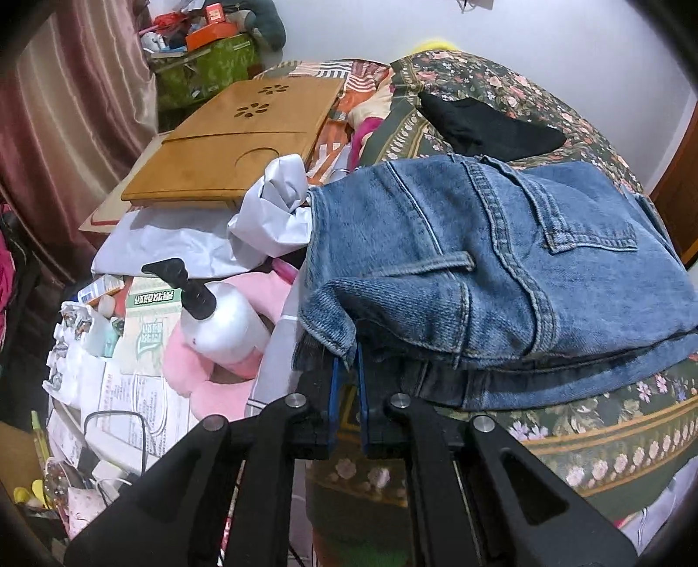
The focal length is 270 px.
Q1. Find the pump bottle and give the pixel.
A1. <218, 319>

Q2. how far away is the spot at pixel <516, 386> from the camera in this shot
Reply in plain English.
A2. Depth: 11 cm.

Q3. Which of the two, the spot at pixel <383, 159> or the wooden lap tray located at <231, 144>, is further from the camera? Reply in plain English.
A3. The wooden lap tray located at <231, 144> is further.

